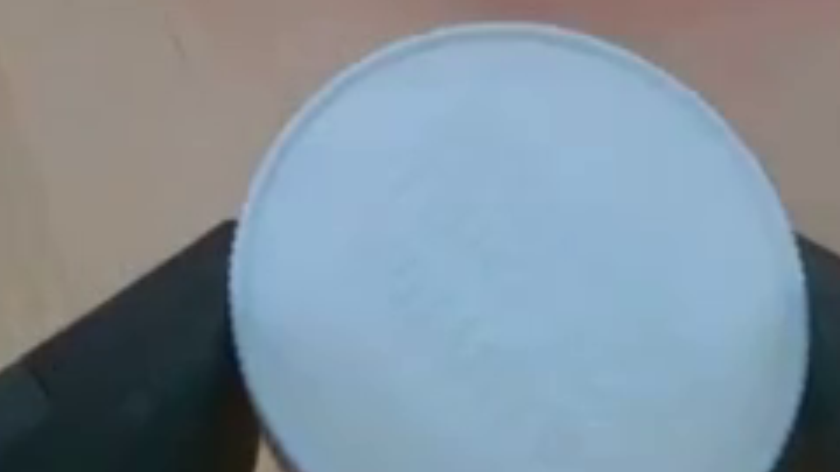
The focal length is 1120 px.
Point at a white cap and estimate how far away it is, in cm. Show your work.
Position in the image: (523, 302)
Edges: (232, 311), (803, 311)
Size in the image = 803 - 232 = 571 px
Real size ~ 4.5 cm
Depth = focal length * real size / size in the image = 1120 * 4.5 / 571 = 8.8 cm
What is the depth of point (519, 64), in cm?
9.8
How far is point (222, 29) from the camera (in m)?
0.25
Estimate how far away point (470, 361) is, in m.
0.09
